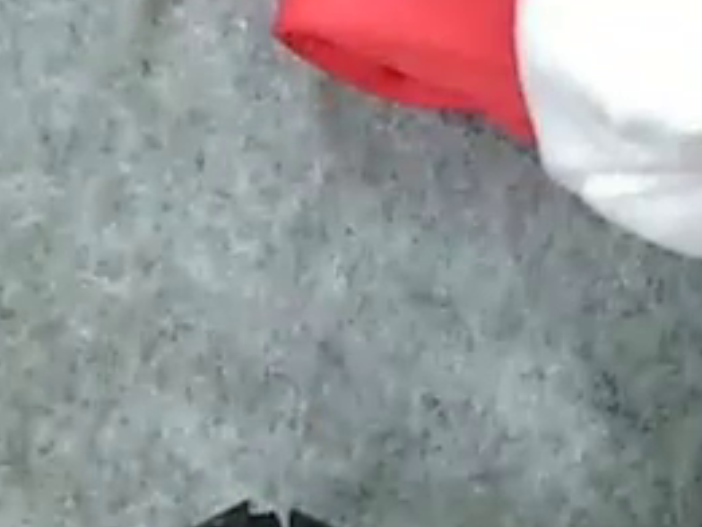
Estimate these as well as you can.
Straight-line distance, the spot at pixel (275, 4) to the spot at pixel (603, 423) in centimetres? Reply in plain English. ~6.0 centimetres
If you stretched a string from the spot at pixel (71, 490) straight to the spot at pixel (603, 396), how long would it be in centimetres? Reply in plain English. About 6.0 centimetres.
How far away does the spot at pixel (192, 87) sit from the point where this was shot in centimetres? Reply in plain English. Depth: 13.8 centimetres.
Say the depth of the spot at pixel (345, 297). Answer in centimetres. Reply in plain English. It's 13.7 centimetres away.
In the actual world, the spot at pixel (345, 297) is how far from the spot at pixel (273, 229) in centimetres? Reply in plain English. Roughly 1.1 centimetres in a straight line.
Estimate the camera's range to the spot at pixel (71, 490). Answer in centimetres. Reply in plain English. Roughly 13.0 centimetres.
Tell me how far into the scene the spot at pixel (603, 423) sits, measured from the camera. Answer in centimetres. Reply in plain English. I'd say 13.8 centimetres.
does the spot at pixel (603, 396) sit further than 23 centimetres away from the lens no
